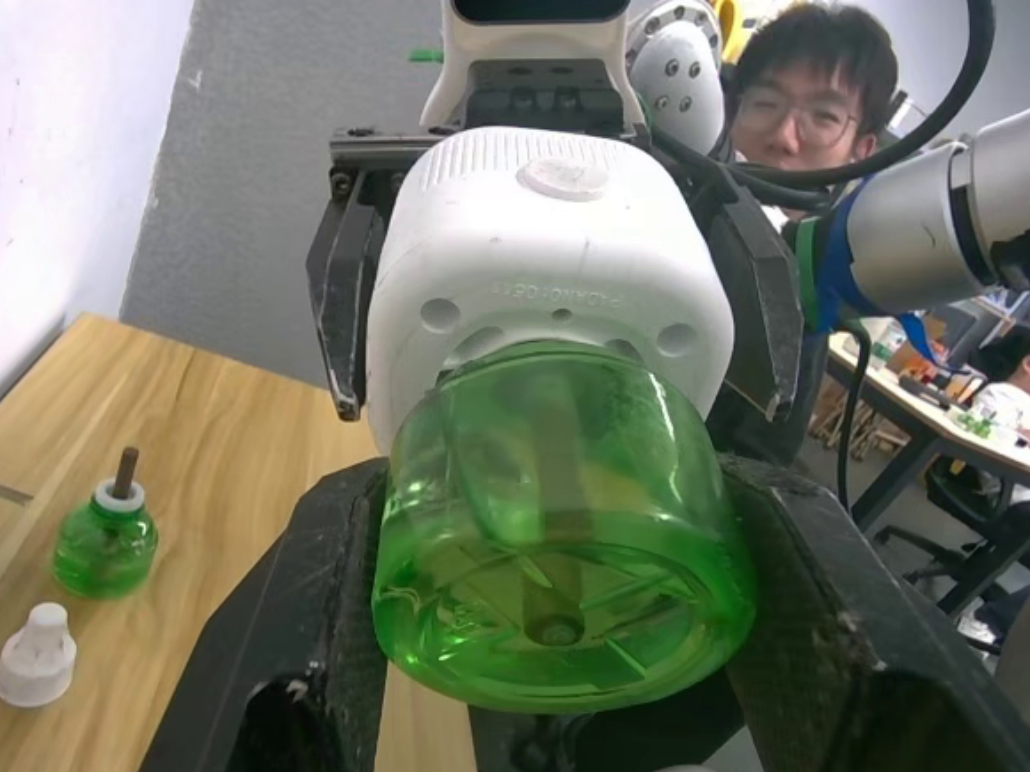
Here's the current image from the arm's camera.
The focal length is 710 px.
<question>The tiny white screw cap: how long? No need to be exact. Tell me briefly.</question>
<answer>About 0.04 m.</answer>
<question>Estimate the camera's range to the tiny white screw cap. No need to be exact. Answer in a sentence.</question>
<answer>It's 0.28 m away.</answer>
